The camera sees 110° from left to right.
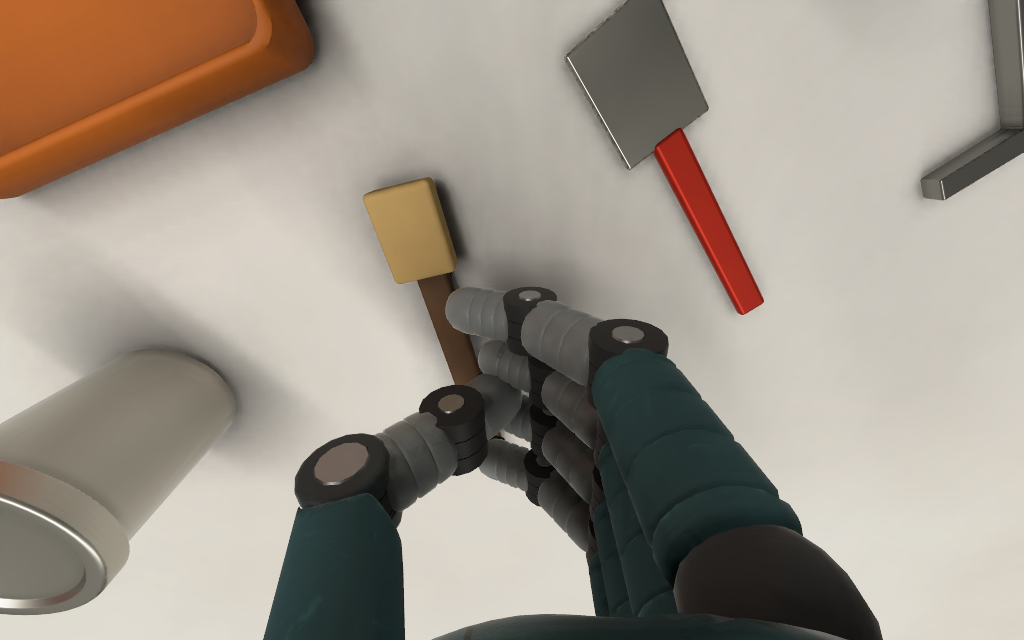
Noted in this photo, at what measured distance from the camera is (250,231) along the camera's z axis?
0.141 metres

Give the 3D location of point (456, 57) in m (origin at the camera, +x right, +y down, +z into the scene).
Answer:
(-0.019, -0.088, 0.120)

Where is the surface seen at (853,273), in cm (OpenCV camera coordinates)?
(15.6, -2.1, 16.5)

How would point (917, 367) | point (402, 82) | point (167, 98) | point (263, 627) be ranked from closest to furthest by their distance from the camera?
point (167, 98) < point (402, 82) < point (917, 367) < point (263, 627)

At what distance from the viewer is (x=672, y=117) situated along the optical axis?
129 millimetres

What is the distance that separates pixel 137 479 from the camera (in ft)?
0.411

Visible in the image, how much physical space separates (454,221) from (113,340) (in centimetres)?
16.0

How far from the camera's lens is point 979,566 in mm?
287

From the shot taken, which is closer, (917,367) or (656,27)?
(656,27)

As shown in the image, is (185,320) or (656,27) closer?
(656,27)

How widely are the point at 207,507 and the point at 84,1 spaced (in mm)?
231

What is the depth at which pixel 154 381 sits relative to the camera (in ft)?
0.476

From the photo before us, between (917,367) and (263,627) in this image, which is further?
(263,627)

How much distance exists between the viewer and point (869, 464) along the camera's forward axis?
22.4 centimetres

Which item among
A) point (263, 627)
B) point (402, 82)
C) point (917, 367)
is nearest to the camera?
point (402, 82)

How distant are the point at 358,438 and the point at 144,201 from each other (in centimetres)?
12.7

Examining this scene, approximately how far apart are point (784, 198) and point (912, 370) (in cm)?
13.6

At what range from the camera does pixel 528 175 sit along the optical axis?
0.138 m

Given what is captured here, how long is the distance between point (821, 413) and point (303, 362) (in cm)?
27.6

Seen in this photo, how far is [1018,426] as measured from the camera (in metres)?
0.217

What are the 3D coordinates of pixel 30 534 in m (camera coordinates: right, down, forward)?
(-0.140, 0.062, 0.105)

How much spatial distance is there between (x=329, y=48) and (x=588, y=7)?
8.5cm

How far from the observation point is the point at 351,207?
0.140 m
